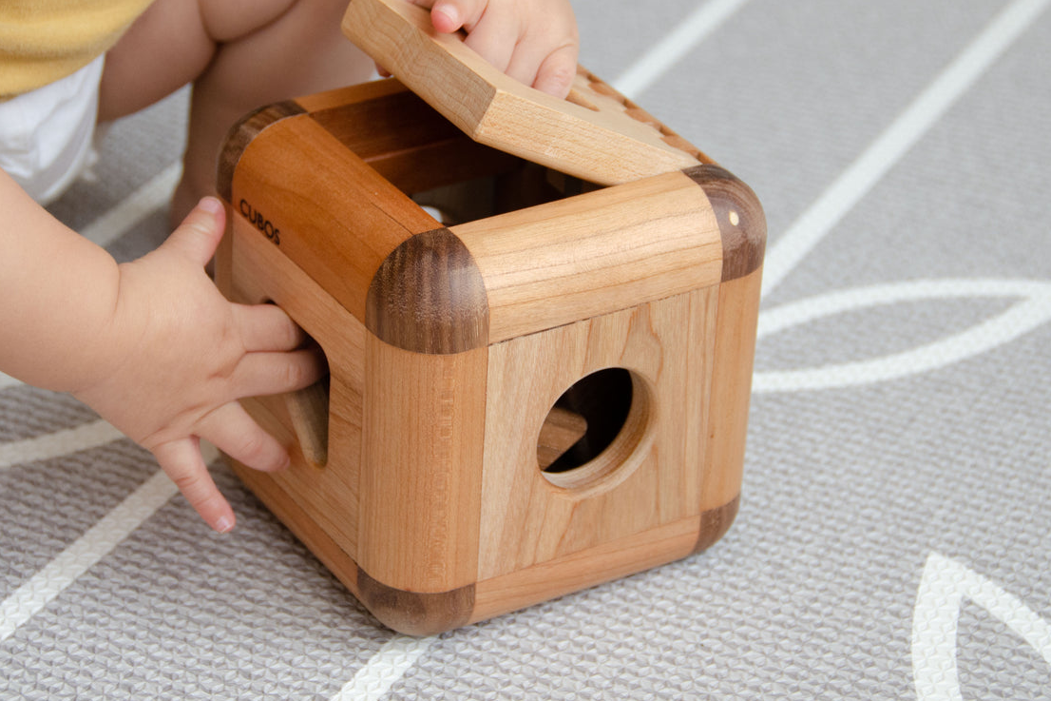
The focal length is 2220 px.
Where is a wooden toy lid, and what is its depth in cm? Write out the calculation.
Pixel: (506, 100)
Edges: (344, 20), (690, 165)
Size in pixels = √((690 − 344)² + (165 − 20)²) = 375 px
Physical size ≈ 11.1 cm
Distance = focal length × physical size ÷ size in pixels = 2220 × 11.1 ÷ 375 = 65.7 cm
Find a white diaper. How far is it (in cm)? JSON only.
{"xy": [35, 130], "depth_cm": 75.0}
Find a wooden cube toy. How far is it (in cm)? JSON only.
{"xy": [491, 329], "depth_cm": 62.8}
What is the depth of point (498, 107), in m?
0.639
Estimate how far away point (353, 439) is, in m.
0.660
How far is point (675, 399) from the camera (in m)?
0.673
